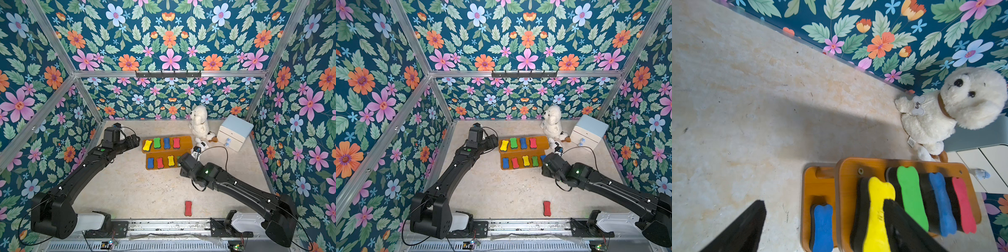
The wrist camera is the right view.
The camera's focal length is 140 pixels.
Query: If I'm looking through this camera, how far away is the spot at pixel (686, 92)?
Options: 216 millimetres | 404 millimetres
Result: 216 millimetres
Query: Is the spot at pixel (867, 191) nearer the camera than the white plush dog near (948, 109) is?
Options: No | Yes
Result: Yes
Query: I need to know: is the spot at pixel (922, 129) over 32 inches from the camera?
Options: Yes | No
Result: No
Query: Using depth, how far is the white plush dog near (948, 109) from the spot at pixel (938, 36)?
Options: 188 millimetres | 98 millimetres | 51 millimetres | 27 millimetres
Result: 188 millimetres
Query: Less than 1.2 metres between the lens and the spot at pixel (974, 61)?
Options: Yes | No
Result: Yes
